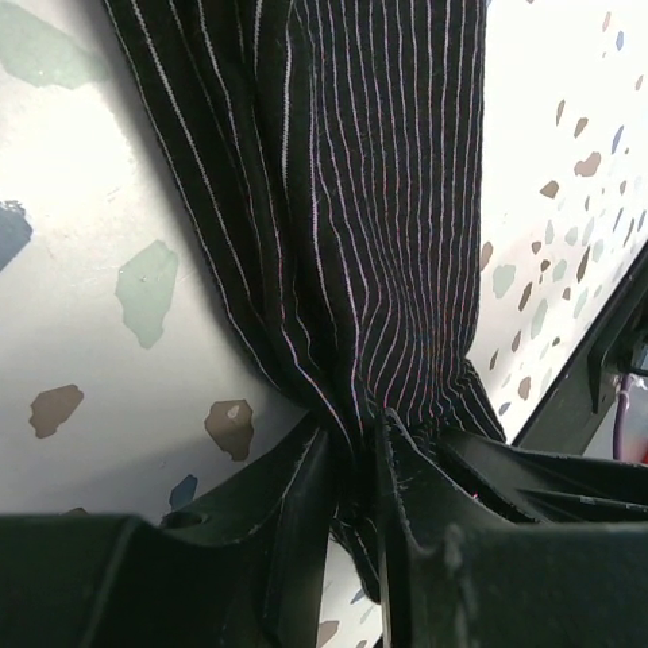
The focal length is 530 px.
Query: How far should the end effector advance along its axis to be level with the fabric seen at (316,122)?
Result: Still 2.4 cm.
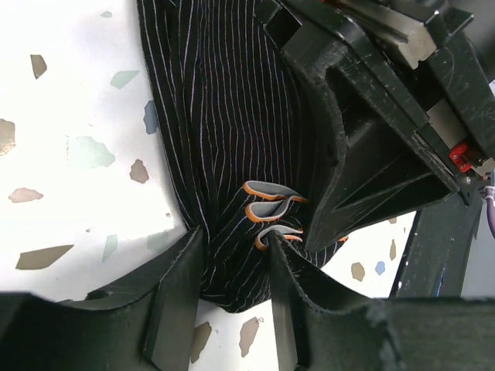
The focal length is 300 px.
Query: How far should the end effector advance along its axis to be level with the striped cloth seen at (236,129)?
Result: Still 5.3 cm.
